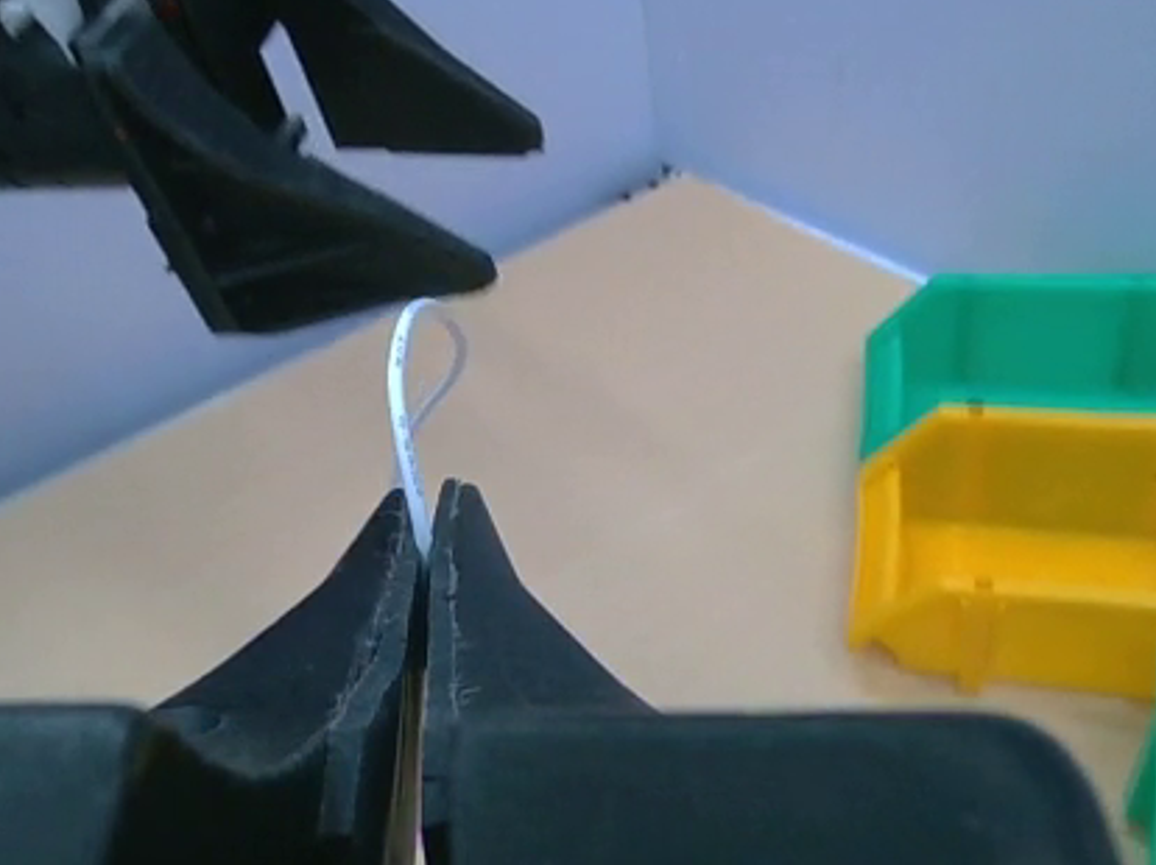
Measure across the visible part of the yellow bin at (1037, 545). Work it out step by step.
Physical span: about 13.0 cm
Edge pixels: (1079, 687), (1093, 414)
Apparent span = sqrt((1093 - 1079)^2 + (687 - 414)^2) = 273 px
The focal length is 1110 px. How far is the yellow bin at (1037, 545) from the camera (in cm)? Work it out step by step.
Distance from the camera = focal length * physical span / apparent span = 1110 * 13.0 / 273 = 52.9 cm
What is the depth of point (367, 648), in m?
0.089
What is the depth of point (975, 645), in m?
0.489
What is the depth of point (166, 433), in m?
0.807
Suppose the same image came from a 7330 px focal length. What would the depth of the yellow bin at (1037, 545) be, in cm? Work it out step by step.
Distance from the camera = focal length * physical span / apparent span = 7330 * 13.0 / 273 = 349.0 cm
